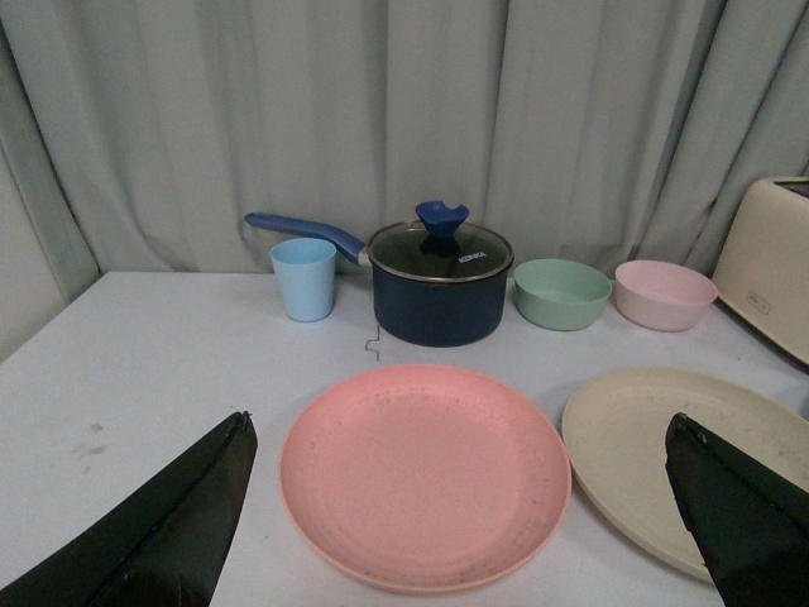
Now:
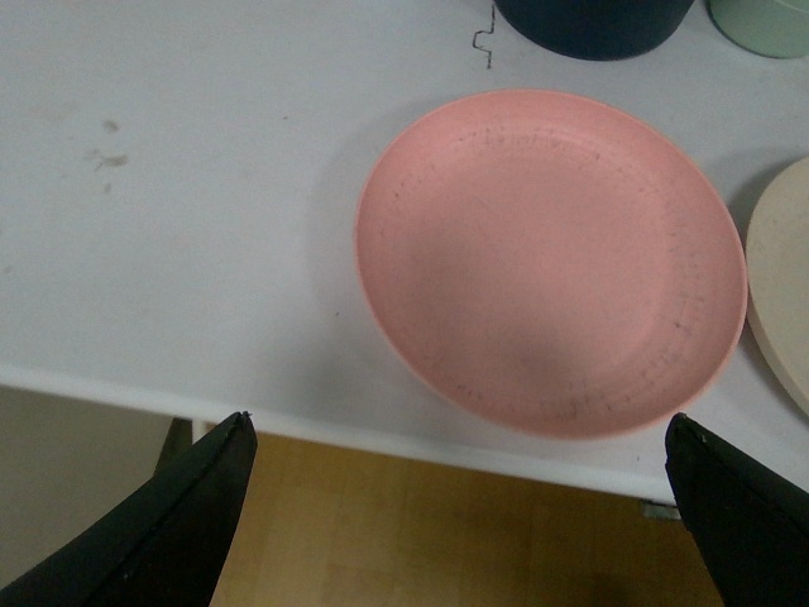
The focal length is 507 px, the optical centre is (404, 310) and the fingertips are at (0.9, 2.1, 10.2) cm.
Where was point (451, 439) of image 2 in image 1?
out of view
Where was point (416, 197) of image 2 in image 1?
[328, 444]
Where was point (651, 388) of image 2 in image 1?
[521, 550]
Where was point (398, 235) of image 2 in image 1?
[315, 471]
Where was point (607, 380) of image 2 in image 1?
[487, 551]
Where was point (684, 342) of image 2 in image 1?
[541, 512]
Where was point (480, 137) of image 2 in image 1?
[373, 399]
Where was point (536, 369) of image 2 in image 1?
[429, 552]
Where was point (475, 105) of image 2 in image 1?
[366, 379]
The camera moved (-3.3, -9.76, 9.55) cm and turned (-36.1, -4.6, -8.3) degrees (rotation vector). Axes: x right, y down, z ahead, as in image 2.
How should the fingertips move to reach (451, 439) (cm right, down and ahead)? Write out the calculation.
In image 1: out of view, so can't triangulate
Depth by eye ≈ 26.8 cm
Right of the camera = (x - centre x) × depth / focal length = (451 - 404) × 26.8 / 507 = 2.5 cm
Down from the camera = (y - centre y) × depth / focal length = (439 - 310) × 26.8 / 507 = 6.8 cm
Offset = (right, down, depth) - fingertips = (2.5, 6.8, 26.8) - (0.9, 2.1, 10.2) = (1.6, 4.7, 16.6) cm
Between the fingers? no
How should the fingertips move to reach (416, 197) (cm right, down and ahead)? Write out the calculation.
In image 1: (328, 444)
Lens distortion: small
Corrected for the turn = (328, 444) rotated by (36.1, 4.6, 8.3) degrees = (373, 103)
Parallax in y = 103 - 197 = -94 px
Pixels from centre = 103 - 310 = -207 px
Depth = (focal length × move down - pixels from centre × move ahead) / parallax = (507 × (-9.76) - (-207) × 9.55) / (-94) = (-4948.32 - (-1976.85)) / (-94) = -2971.47 / (-94) = 31.6 cm
Right of the camera = (x - centre x) × depth / focal length = (416 - 404) × 31.6 / 507 = 0.7 cm
Down from the camera = (y - centre y) × depth / focal length = (197 - 310) × 31.6 / 507 = -7.0 cm
Offset = (right, down, depth) - fingertips = (0.7, -7.0, 31.6) - (0.9, 2.1, 10.2) = (-0.2, -9.1, 21.4) cm
Between the fingers? no
